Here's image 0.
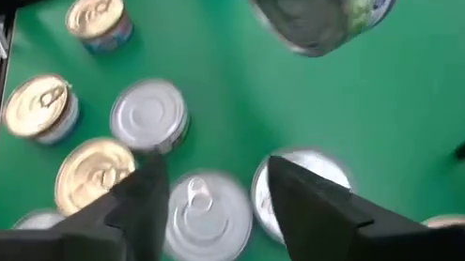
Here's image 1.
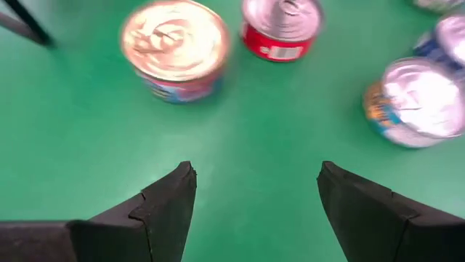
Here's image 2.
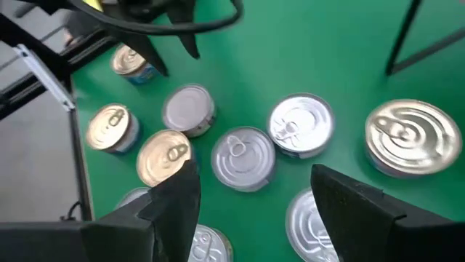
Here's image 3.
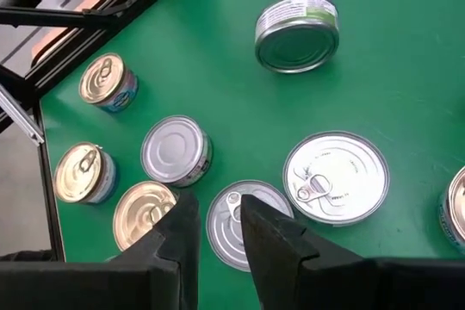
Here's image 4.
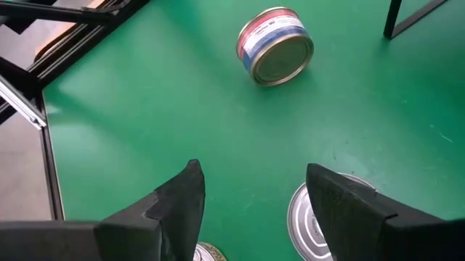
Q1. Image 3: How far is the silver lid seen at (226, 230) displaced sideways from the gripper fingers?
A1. Right 22 millimeters.

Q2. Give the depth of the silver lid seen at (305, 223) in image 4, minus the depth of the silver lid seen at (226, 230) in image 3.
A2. -67 millimeters.

